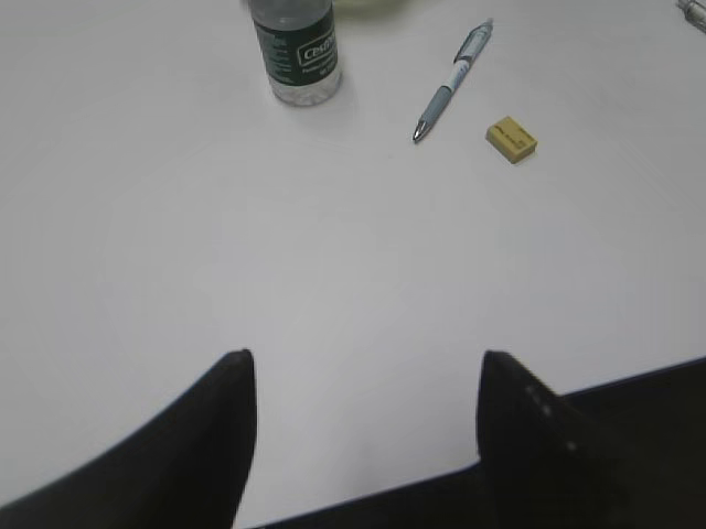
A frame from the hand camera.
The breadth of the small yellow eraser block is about 3.3 centimetres.
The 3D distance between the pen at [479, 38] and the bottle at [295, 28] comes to 16.9 centimetres.
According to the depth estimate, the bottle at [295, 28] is 37.1 centimetres from the camera.
